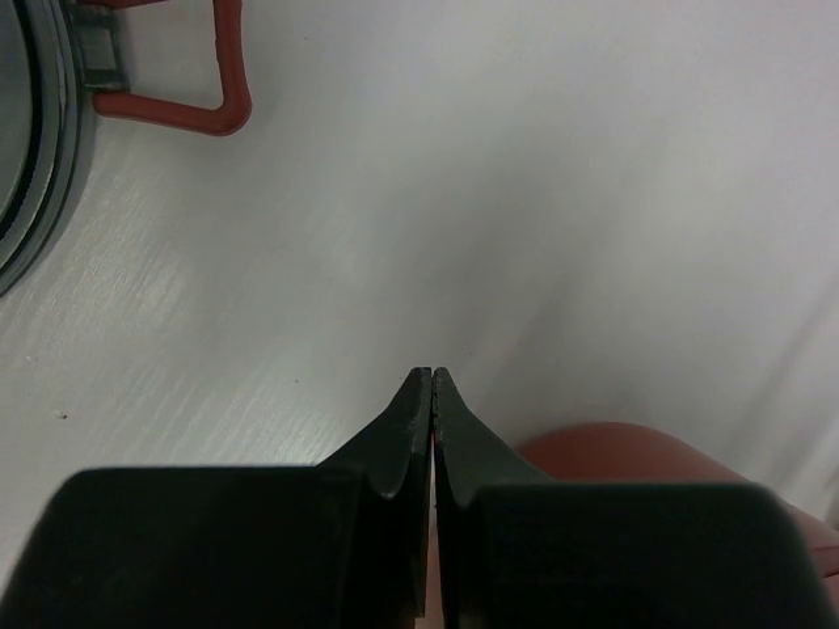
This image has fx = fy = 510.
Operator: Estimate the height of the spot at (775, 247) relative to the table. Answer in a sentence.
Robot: Its height is 0.000m.
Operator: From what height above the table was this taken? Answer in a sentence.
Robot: The camera is at 0.157m.
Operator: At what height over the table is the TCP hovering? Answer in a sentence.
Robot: I'd estimate 0.027m.
